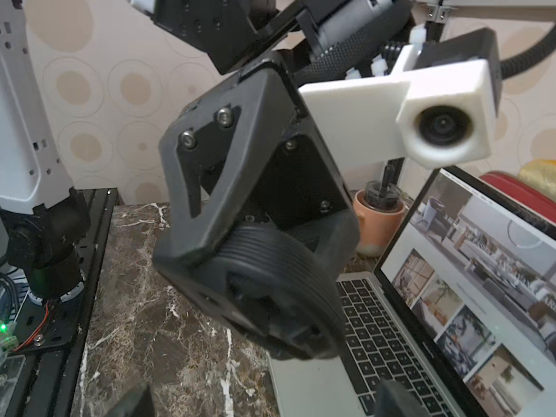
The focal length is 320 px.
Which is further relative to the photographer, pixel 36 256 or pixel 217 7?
pixel 36 256

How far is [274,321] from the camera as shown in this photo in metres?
0.105

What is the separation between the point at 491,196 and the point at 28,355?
1.886ft

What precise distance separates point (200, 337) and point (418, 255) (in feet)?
1.060

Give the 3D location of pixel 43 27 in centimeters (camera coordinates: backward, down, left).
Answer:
(-54.3, -29.1, 40.7)

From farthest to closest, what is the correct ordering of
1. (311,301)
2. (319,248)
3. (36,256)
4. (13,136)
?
(36,256)
(13,136)
(319,248)
(311,301)

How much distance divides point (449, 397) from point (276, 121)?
39.4 centimetres

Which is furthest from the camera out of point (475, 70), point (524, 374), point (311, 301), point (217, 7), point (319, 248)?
point (524, 374)

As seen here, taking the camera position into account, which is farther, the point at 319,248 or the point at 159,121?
the point at 159,121

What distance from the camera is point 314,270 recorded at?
0.330 ft

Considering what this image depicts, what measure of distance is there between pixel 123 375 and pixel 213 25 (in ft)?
1.166

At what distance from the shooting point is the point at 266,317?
0.342ft

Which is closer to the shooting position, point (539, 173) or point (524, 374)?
point (524, 374)

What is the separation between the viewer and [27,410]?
314 millimetres

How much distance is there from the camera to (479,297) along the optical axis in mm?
378

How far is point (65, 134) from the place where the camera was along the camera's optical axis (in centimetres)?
62.6

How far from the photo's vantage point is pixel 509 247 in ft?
1.184

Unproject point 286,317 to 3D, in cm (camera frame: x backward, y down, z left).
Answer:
(-10.2, 3.3, -0.2)

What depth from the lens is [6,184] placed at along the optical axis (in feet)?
1.068

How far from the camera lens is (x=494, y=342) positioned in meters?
0.355

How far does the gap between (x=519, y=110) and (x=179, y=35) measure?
0.657 metres

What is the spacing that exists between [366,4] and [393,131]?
0.271 ft

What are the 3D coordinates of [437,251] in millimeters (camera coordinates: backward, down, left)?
(-442, 55, -215)
